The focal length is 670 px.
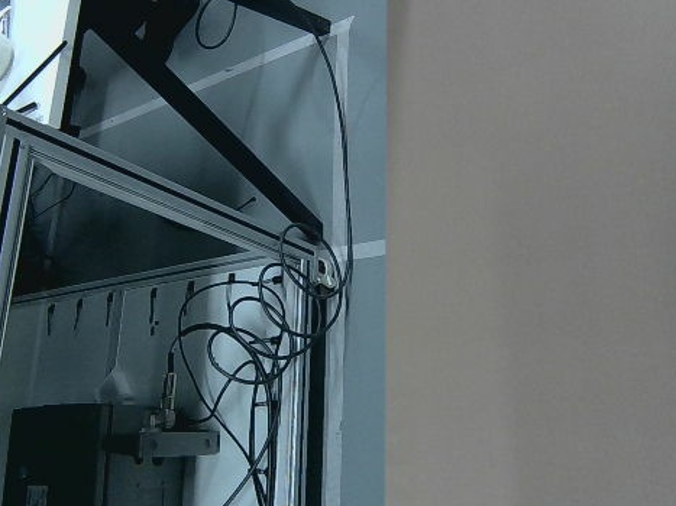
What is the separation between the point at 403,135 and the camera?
0.449 meters

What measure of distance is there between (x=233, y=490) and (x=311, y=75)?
0.750 metres

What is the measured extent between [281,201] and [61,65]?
0.393m

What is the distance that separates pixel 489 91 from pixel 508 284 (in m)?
0.122

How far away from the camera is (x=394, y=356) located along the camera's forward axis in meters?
0.418

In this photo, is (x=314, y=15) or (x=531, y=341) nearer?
(x=531, y=341)

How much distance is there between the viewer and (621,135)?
1.229ft

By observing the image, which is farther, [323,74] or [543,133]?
[323,74]

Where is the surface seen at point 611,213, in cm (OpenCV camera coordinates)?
(14.8, -2.2, 36.9)

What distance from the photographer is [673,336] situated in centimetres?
34.1

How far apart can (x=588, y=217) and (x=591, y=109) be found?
63 mm

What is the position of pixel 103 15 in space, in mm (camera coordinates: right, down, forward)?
(-296, -301, 837)

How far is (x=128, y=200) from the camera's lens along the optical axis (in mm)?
817

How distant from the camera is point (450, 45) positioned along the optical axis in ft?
1.459

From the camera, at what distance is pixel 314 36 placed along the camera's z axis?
1.295m

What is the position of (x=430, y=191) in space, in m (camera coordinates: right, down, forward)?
(0.059, -0.039, 0.428)

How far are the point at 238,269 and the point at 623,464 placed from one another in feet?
2.724

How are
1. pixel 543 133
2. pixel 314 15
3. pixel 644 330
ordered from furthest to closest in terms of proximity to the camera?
pixel 314 15 > pixel 543 133 > pixel 644 330

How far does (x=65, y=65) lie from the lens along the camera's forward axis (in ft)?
2.638

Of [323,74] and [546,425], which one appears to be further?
[323,74]

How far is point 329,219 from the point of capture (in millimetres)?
1158

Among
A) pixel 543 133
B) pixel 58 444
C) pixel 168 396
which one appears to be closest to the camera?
pixel 543 133

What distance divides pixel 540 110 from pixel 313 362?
2.398ft
